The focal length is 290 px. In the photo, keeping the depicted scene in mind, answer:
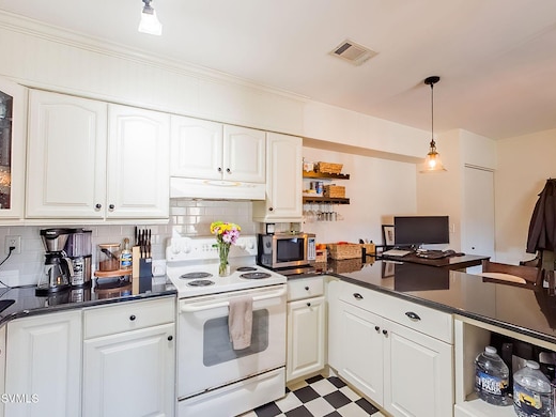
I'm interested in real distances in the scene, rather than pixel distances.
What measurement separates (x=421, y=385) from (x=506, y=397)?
15.5 inches

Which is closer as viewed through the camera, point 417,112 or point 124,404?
point 124,404

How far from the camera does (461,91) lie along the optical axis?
239 cm

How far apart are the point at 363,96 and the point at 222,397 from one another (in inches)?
104

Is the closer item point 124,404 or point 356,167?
point 124,404

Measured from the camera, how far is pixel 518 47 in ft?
5.71

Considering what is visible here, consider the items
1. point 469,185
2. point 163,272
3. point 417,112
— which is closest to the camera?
point 163,272

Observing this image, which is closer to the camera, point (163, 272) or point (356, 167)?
point (163, 272)

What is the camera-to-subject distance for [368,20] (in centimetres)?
158

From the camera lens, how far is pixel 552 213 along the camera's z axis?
3228 millimetres

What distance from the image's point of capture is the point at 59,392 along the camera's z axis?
155 centimetres

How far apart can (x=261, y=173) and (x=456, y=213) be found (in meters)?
2.58

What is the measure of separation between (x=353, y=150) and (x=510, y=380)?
2448 millimetres

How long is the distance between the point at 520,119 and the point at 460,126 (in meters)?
0.58

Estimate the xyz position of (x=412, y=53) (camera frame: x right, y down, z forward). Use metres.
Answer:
(0.91, -1.05, 1.87)

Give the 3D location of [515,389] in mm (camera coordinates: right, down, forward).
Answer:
(1040, 790, 1177)

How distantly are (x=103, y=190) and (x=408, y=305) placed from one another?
2.02m

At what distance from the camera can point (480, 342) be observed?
1396mm

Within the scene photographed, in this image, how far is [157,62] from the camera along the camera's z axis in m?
2.06

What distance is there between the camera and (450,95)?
2485mm

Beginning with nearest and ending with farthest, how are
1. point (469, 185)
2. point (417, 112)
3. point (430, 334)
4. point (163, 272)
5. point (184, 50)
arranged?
point (430, 334), point (184, 50), point (163, 272), point (417, 112), point (469, 185)

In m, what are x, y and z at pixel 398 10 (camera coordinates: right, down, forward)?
(0.64, -1.05, 1.48)

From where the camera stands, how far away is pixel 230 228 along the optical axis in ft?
7.29
